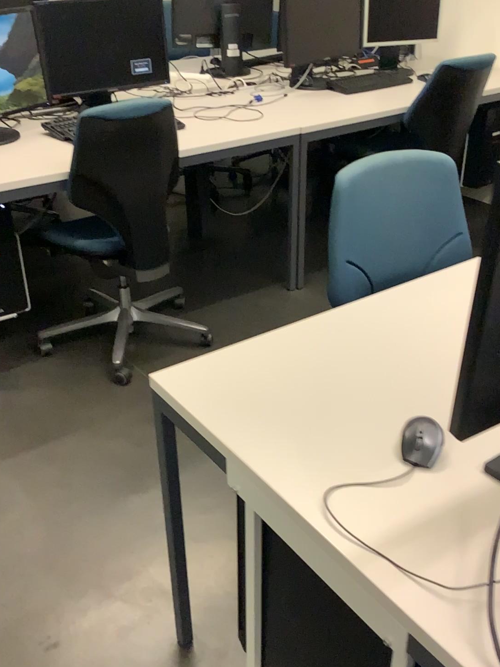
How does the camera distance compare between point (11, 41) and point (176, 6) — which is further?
point (176, 6)

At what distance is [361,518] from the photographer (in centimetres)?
102

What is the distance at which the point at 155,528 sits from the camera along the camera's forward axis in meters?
2.03

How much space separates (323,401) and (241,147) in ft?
5.89

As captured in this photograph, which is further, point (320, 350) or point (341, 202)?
point (341, 202)

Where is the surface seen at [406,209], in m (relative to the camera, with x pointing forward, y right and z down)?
(1.81, 0.39, -0.31)

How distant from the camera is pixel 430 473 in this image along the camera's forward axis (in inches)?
43.3

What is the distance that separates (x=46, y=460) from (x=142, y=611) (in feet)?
2.31

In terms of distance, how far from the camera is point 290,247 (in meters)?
3.17

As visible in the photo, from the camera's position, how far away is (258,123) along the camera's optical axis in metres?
3.07

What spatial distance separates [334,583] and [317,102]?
2753 mm

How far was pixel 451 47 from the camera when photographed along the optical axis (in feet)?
13.6

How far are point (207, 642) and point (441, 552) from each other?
0.92 m

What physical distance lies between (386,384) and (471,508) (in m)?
0.33

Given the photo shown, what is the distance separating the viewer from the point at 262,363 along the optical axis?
1.38m

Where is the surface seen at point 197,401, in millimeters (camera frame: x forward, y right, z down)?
(1281, -92, 120)

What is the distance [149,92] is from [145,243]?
0.98 meters

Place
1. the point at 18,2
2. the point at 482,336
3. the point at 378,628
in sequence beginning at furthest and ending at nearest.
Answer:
the point at 18,2, the point at 378,628, the point at 482,336

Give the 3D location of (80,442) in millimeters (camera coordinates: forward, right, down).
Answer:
(2373, -548, 354)

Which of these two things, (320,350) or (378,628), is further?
(320,350)

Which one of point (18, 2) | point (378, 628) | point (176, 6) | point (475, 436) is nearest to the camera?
point (378, 628)

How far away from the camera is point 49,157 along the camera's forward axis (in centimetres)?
268

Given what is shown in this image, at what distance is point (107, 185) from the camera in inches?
96.8
